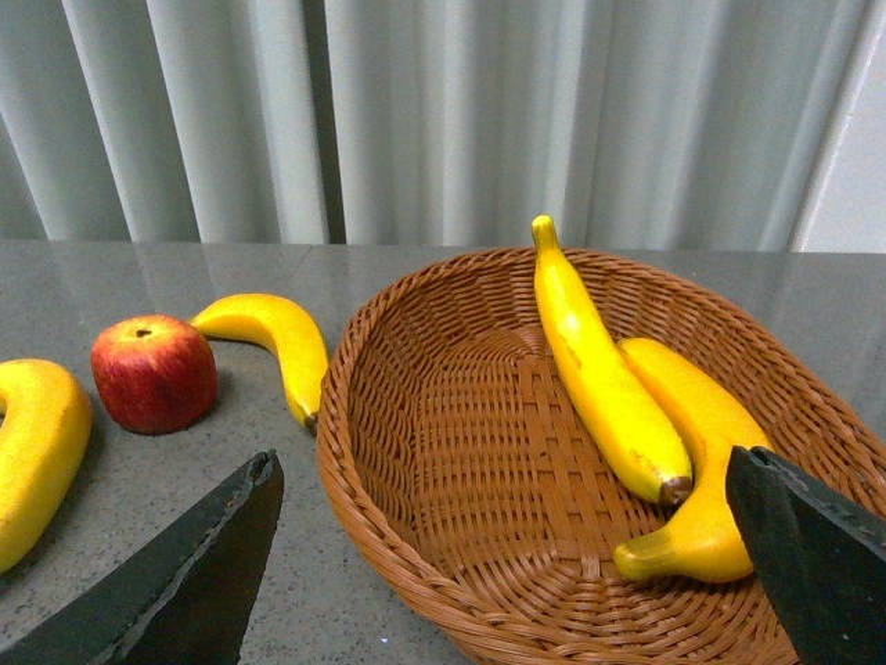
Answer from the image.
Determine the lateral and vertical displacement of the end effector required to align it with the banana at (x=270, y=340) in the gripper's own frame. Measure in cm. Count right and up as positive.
-14, -13

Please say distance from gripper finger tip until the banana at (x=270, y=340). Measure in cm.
33

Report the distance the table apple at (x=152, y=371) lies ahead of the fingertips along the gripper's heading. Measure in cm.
19

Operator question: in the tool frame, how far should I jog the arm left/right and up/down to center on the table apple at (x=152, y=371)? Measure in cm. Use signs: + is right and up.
-18, -11

